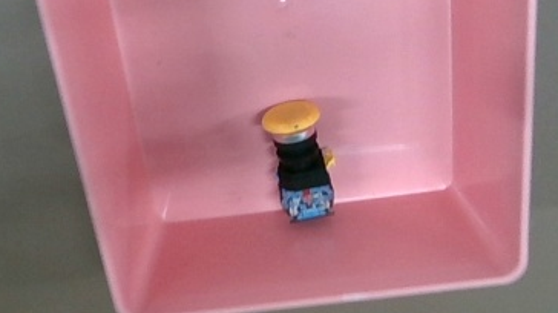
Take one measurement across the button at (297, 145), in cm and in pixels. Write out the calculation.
Physical size ≈ 8.3 cm
Opposite edges: (286, 101), (315, 218)
Size in pixels = sqrt((315 - 286)^2 + (218 - 101)^2) = 121 px
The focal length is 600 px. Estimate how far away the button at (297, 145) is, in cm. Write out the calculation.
Depth = focal length * physical size / size in pixels = 600 * 8.3 / 121 = 41.2 cm
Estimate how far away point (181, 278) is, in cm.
38.6
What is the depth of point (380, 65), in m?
0.400
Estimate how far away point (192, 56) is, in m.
0.399
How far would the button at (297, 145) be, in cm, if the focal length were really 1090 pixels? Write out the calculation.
Depth = focal length * physical size / size in pixels = 1090 * 8.3 / 121 = 74.8 cm
